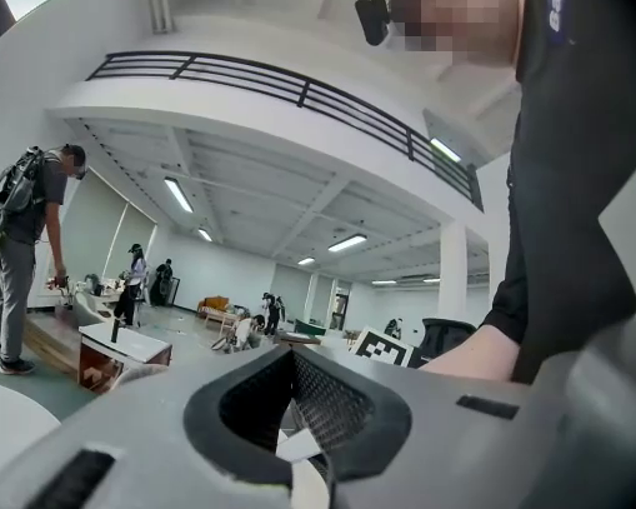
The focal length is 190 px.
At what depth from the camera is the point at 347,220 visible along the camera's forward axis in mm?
3327

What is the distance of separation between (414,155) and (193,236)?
5.252 metres

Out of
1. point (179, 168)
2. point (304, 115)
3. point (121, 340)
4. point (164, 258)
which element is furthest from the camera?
point (164, 258)

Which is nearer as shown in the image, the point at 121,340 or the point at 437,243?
the point at 121,340

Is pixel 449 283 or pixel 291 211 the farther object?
pixel 291 211

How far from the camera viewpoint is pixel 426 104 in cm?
295.4

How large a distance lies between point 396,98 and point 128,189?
570.9cm

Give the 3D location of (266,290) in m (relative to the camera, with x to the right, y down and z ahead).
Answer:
(-1.363, 0.986, 4.874)

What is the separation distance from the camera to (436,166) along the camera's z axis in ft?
8.404

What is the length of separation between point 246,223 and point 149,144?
2.665 meters

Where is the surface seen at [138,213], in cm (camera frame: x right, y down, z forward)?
(-467.0, -111.0, 355.0)

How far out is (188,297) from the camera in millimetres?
4180

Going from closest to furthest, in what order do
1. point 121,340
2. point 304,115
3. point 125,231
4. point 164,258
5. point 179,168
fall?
point 121,340, point 304,115, point 179,168, point 125,231, point 164,258

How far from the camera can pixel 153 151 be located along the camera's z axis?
190.7cm

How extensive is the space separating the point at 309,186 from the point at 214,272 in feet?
11.735

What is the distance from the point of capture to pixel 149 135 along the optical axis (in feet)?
5.201

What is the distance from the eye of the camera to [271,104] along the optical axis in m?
1.435

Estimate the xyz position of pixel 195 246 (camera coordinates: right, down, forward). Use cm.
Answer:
(-328.2, -20.4, 441.3)

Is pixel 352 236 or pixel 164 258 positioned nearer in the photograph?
pixel 352 236

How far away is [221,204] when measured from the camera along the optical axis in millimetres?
3396

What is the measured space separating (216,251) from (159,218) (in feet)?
6.659

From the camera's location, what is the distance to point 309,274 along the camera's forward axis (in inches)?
198.51

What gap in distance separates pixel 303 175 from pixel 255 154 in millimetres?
643
